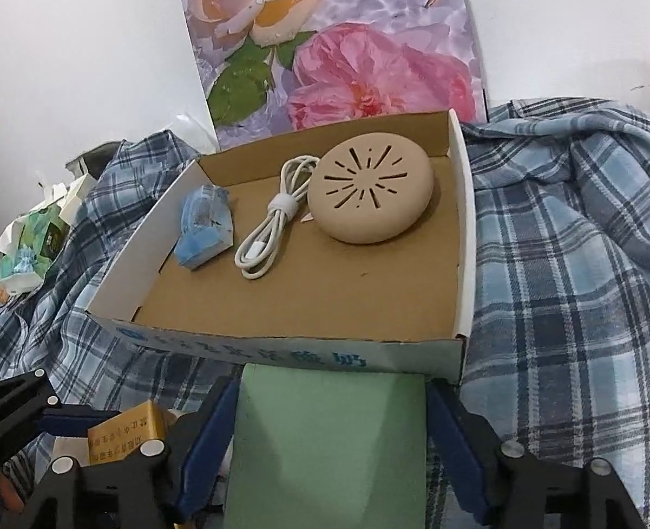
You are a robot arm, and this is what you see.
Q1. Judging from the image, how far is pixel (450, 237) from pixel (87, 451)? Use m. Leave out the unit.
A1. 0.229

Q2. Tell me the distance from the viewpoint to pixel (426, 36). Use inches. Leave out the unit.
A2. 8.6

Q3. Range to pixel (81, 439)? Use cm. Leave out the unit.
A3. 12.2

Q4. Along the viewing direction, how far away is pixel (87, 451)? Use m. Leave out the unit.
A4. 0.117

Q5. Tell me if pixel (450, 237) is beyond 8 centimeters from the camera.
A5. Yes.

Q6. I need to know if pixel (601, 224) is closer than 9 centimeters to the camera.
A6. No.

